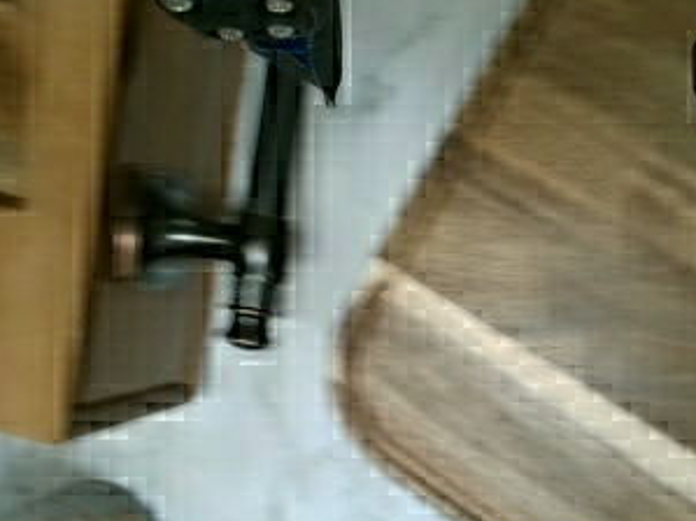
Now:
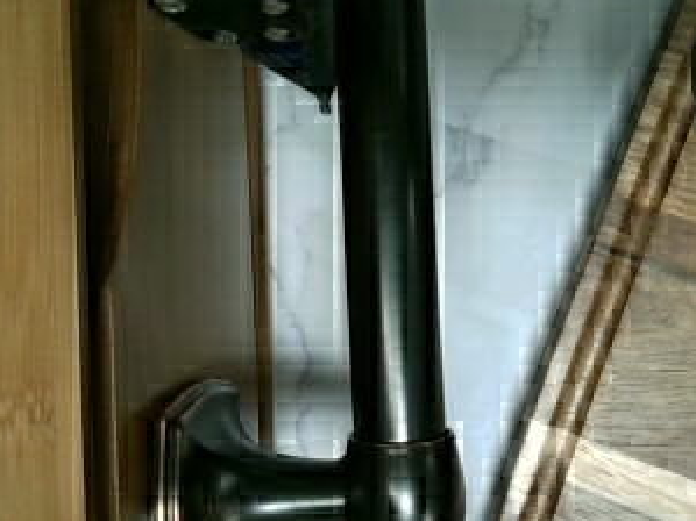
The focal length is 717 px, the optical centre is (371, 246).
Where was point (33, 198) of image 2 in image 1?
[105, 38]
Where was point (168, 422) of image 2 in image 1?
[151, 179]
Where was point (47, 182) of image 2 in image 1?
[113, 32]
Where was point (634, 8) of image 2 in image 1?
[495, 19]
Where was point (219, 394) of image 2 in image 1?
[184, 184]
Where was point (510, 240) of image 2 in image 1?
[391, 152]
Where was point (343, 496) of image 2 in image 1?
[233, 239]
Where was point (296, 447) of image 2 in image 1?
hidden
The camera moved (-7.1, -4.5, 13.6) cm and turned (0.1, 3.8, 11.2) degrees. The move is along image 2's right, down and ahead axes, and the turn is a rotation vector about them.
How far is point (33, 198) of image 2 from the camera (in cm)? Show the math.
In image 1: (105, 38)
Lens distortion: small
With the camera's turn undone = (105, 38) rotated by (-0.1, -3.8, -11.2) degrees = (13, 95)
Shift in y = 95 - 198 = -103 px
Pixels from centre = 95 - 246 = -151 px
Depth = (focal length × move down - pixels from centre × move ahead) / shift = (717 × (-4.5) - (-151) × 13.6) / (-103) = (-3226.5 - (-2053.6)) / (-103) = -1172.9 / (-103) = 11.4 cm
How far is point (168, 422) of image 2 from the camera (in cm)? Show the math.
In image 1: (151, 179)
Lens distortion: small
With the camera's turn undone = (151, 179) rotated by (-0.1, -3.8, -11.2) degrees = (89, 228)
Shift in y = 228 - 422 = -194 px
Pixels from centre = 228 - 246 = -18 px
Depth = (focal length × move down - pixels from centre × move ahead) / shift = (717 × (-4.5) - (-18) × 13.6) / (-194) = (-3226.5 - (-244.8)) / (-194) = -2981.7 / (-194) = 15.4 cm
